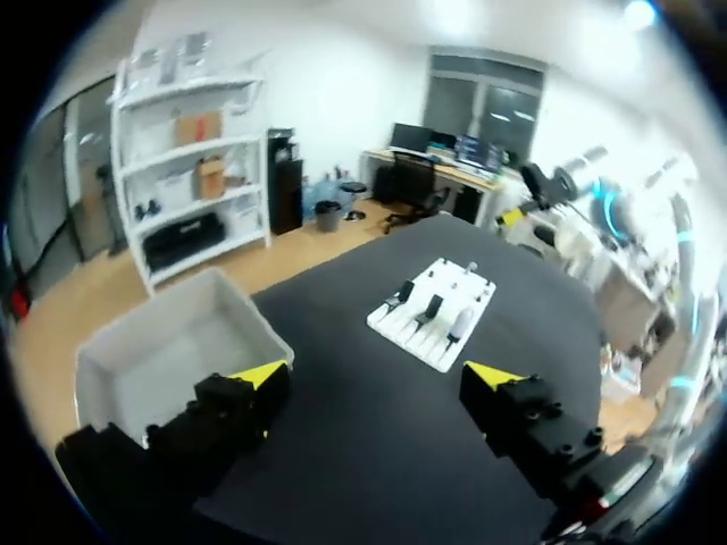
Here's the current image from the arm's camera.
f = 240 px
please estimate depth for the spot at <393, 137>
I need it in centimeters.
Its depth is about 275 centimeters.
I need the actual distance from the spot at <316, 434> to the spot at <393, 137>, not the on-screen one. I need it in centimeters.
Around 324 centimeters, point to point.
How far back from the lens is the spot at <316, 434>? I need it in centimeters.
It's 23 centimeters away.
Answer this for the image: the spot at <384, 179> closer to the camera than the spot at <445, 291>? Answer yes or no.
No
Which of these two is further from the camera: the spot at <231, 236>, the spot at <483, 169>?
That's the spot at <483, 169>.
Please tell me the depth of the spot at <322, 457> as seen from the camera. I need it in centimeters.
It's 21 centimeters away.
